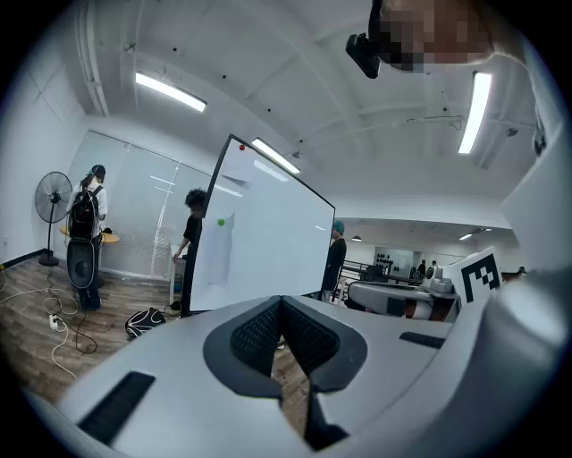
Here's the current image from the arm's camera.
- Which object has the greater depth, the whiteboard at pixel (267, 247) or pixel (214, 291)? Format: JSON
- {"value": "whiteboard at pixel (267, 247)"}
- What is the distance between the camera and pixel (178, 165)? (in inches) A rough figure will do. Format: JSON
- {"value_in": 87}
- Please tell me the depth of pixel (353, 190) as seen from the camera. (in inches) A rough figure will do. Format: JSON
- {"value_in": 149}
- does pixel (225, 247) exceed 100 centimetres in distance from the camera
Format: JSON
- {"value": false}
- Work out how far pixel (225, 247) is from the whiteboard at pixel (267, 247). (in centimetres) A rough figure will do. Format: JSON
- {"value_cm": 25}
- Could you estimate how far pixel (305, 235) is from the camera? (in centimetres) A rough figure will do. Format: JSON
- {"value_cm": 101}
